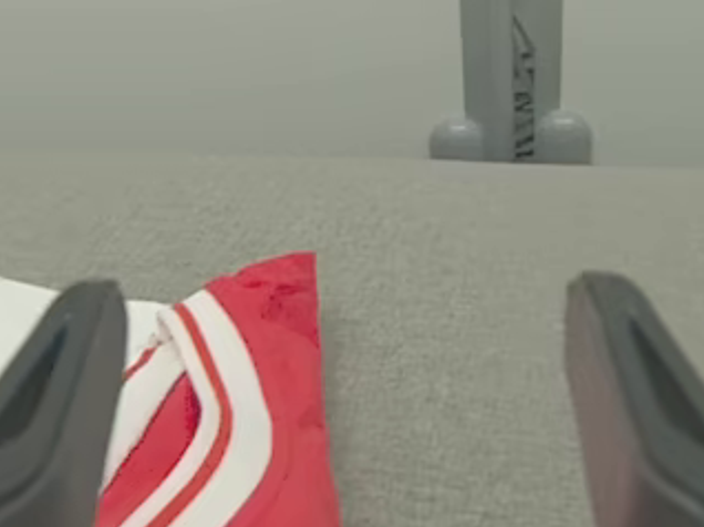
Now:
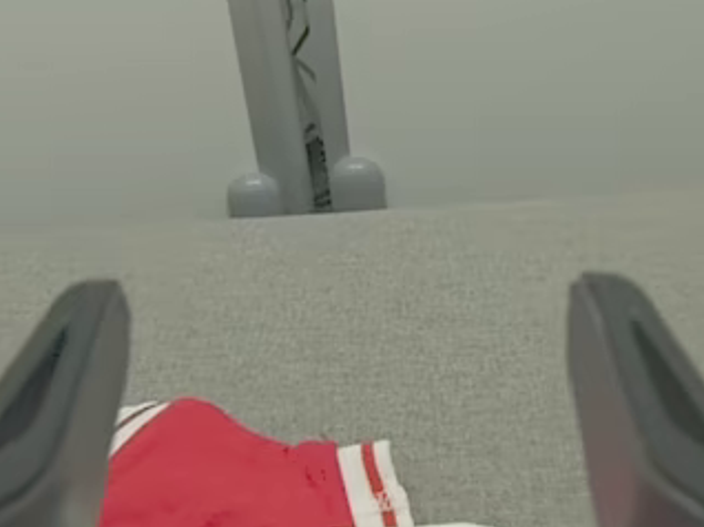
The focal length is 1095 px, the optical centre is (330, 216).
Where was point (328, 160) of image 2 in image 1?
[536, 112]
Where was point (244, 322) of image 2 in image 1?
[496, 265]
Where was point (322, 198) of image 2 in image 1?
[523, 148]
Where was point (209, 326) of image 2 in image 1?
[460, 265]
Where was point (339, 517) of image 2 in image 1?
hidden
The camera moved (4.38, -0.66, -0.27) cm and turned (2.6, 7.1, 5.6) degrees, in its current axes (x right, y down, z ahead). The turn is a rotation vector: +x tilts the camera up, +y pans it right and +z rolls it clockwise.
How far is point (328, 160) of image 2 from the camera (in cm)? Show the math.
Same point in image 1: (536, 112)
Lens distortion: small
Corrected for the turn = (536, 112) rotated by (-2.6, -7.1, -5.6) degrees = (389, 150)
Parallax in x = 389 - 328 = 61 px
Pixels from centre = 389 - 330 = 59 px
Depth = (focal length * move right - pixels from centre * move ahead) / parallax = (1095 * 4.38 - 59 * (-0.27)) / 61 = (4796.1 - (-15.93)) / 61 = 4812.03 / 61 = 78.9 cm
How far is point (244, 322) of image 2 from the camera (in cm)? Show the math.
Same point in image 1: (496, 265)
Lens distortion: small
Corrected for the turn = (496, 265) rotated by (-2.6, -7.1, -5.6) degrees = (366, 304)
Parallax in x = 366 - 244 = 122 px
Pixels from centre = 366 - 330 = 36 px
Depth = (focal length * move right - pixels from centre * move ahead) / parallax = (1095 * 4.38 - 36 * (-0.27)) / 122 = (4796.1 - (-9.72)) / 122 = 4805.82 / 122 = 39.4 cm
